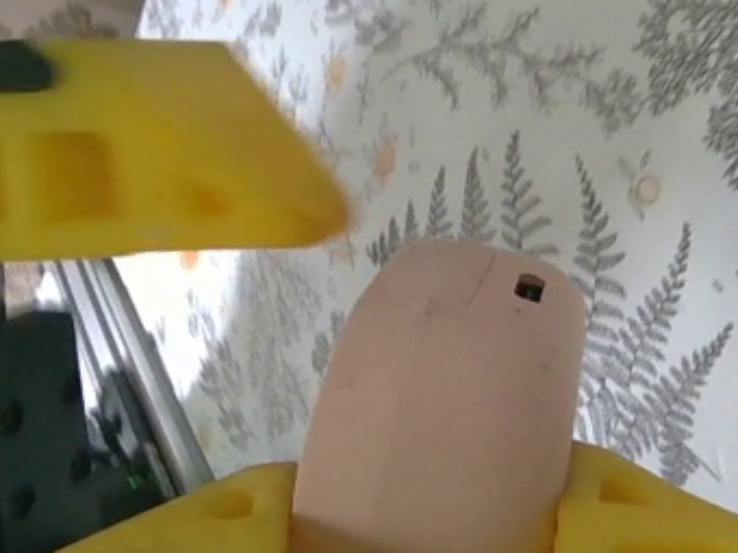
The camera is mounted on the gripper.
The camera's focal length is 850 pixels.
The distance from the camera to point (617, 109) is 23.8cm.
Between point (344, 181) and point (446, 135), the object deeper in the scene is point (344, 181).
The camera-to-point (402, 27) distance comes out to 32.6cm.
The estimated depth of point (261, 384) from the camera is 40.4cm.
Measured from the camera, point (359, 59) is 35.0cm away.
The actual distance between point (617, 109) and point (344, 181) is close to 14.4cm.
